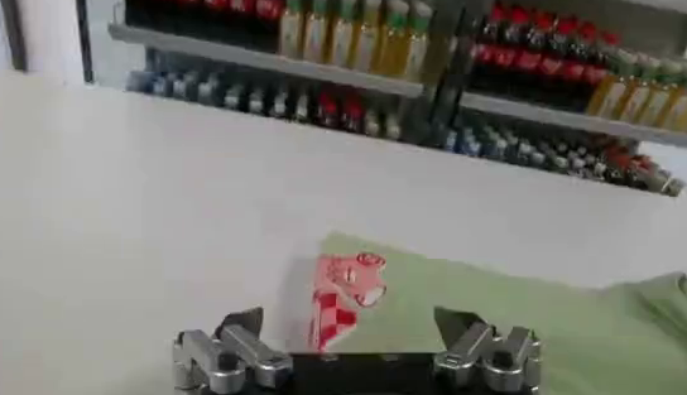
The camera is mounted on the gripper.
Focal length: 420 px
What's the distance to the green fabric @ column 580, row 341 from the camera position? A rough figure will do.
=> 12in.
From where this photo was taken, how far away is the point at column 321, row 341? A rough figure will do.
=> 10in.
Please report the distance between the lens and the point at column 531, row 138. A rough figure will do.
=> 60in.
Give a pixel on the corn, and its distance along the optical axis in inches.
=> Can't see any corn.
